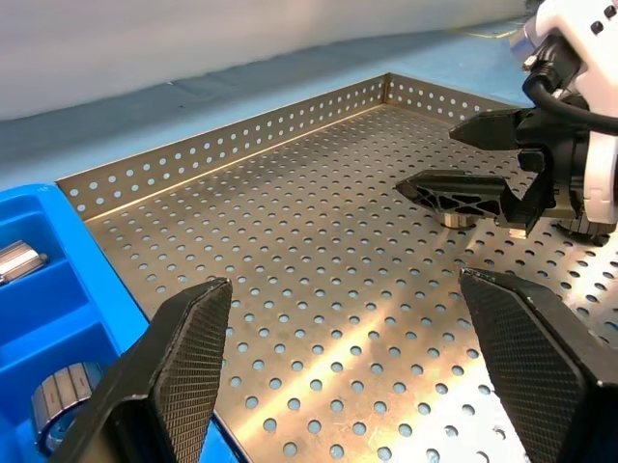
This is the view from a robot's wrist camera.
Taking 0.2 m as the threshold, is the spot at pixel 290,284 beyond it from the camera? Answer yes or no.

Yes

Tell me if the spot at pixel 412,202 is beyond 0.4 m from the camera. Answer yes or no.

No

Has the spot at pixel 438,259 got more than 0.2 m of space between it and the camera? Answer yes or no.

Yes

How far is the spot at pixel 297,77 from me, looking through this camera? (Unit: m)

0.580 m

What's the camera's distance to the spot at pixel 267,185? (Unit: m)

0.334 m

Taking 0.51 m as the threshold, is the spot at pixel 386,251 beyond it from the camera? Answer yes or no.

No

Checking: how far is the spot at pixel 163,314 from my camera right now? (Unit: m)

0.077 m

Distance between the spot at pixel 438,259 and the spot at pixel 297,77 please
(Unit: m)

0.427 m

